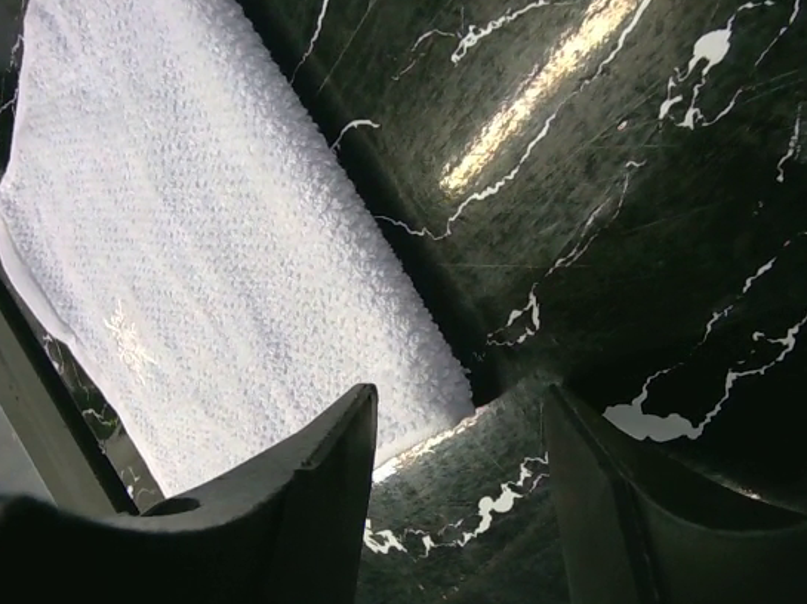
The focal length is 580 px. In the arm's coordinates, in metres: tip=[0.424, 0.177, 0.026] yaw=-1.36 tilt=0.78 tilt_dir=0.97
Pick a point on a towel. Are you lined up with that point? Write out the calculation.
Towel: pixel (185, 233)
Spot straight below the gripper: (495, 372)
Error right in the picture ≈ -0.137 m
Error up in the picture ≈ 0.027 m
Picture right, in the arm's axes = (cos(yaw), sin(yaw)) = (cos(-1.36), sin(-1.36)) = (0.209, -0.978)
Picture up, in the arm's axes = (-sin(yaw), cos(yaw)) = (0.978, 0.209)
Move = error right * picture right + error up * picture up = -0.137 * (0.209, -0.978) + 0.027 * (0.978, 0.209) = (-0.002, 0.140) m
Target = tip + move = (0.424, 0.177) + (-0.002, 0.140) = (0.422, 0.317) m
Length of the move = sqrt((-0.002)^2 + 0.140^2) = 0.140 m
Lined up (within 0.02 m)? 0.140 >= 0.02, so no
